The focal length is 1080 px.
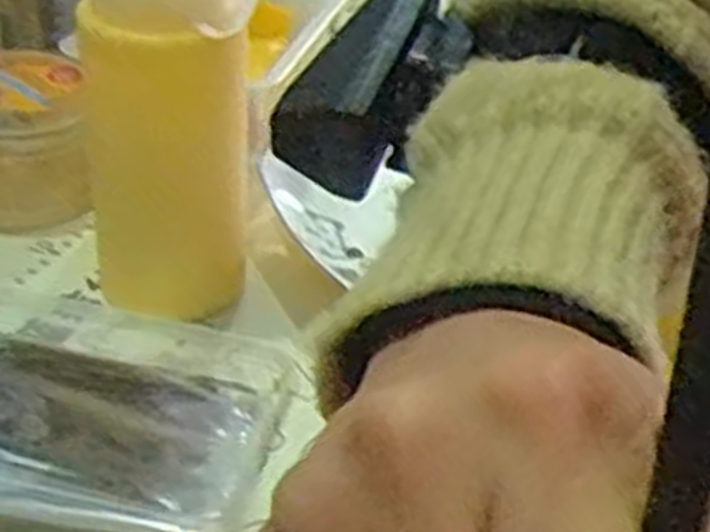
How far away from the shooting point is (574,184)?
235mm

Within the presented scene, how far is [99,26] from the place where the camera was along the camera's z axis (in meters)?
0.40

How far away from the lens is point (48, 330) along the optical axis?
470mm

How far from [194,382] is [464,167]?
0.20 m

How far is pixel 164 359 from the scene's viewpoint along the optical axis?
0.46 metres

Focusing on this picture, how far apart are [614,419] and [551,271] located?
7.2cm

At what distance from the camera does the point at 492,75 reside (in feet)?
0.92

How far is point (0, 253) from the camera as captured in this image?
20.27 inches

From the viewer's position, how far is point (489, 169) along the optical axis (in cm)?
24.8

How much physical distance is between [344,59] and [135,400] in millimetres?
154

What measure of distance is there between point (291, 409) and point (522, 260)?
0.799 feet

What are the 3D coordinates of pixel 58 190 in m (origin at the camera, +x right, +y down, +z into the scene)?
(-0.147, -0.038, 0.532)

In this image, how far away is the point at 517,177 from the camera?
0.24 meters

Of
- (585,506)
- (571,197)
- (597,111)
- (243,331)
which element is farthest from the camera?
(243,331)

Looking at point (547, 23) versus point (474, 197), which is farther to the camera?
point (547, 23)

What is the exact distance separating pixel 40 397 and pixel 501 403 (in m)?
0.26

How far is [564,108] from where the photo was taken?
0.26 m

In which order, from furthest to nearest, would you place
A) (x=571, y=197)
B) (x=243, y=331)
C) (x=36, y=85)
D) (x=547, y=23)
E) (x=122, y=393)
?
1. (x=36, y=85)
2. (x=243, y=331)
3. (x=122, y=393)
4. (x=547, y=23)
5. (x=571, y=197)

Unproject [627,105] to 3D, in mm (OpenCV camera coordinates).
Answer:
(64, -38, 258)

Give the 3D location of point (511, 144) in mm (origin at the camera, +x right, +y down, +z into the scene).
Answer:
(36, -28, 255)

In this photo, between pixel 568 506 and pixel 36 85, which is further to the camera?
pixel 36 85

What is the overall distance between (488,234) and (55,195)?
1.178ft

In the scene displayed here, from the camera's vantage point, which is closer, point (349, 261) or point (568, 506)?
point (568, 506)
